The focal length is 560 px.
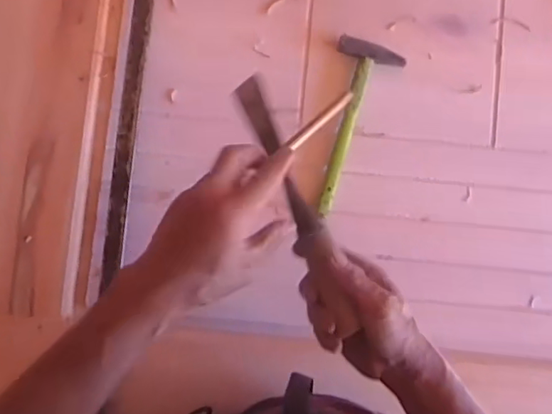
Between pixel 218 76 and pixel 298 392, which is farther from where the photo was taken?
pixel 218 76

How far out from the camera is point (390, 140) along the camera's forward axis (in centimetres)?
73.7

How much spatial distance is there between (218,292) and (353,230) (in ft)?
1.081

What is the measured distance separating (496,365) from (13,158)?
2.211 ft

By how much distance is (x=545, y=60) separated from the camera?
0.740 m

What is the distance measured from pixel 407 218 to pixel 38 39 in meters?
0.536

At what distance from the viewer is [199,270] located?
0.434 m

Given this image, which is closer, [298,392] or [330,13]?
[298,392]

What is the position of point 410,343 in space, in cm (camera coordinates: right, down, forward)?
(11.9, 12.2, 49.4)

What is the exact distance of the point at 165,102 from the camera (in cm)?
75.2

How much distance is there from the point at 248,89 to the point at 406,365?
318 mm

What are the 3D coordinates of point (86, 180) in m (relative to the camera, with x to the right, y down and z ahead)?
(-0.244, -0.034, 0.737)

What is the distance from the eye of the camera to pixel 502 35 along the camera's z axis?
75.1cm

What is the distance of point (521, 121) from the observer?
2.430ft

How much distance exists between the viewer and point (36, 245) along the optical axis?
724 mm

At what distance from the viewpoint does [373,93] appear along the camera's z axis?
0.732 metres

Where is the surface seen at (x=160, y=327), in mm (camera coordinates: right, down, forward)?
(-88, 92, 433)

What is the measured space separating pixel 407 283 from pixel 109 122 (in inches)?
17.53

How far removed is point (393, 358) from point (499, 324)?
0.962 feet

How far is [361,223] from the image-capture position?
0.731 metres
